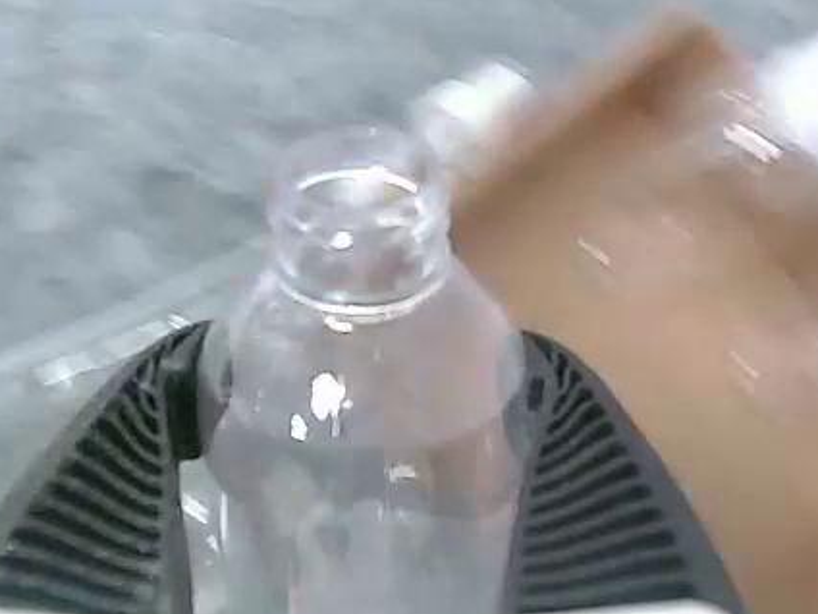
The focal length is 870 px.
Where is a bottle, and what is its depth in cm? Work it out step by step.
Position in the image: (365, 423)
Edges: (209, 401), (521, 401)
Size in the image = 521 − 209 = 312 px
Real size ≈ 4.4 cm
Depth = focal length × real size ÷ size in the image = 870 × 4.4 ÷ 312 = 12.3 cm
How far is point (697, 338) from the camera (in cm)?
30.7
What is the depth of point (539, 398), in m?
0.123
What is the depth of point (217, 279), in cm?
27.4
